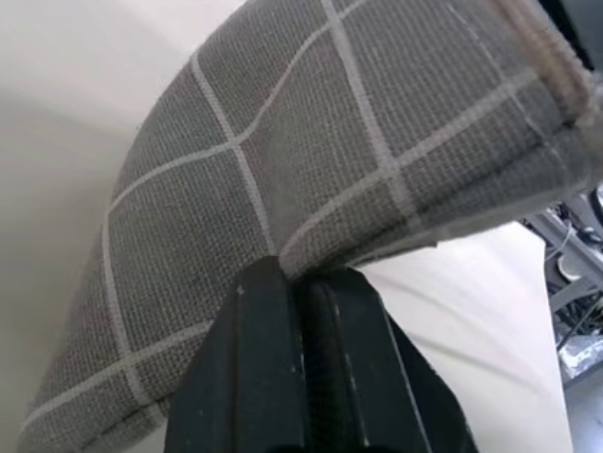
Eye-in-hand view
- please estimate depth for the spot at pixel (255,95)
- 4.7 in.
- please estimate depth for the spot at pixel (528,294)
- 19.6 in.
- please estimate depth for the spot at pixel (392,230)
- 3.2 in.
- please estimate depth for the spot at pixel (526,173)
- 3.0 in.
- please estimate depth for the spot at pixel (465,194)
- 3.1 in.
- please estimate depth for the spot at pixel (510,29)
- 3.3 in.
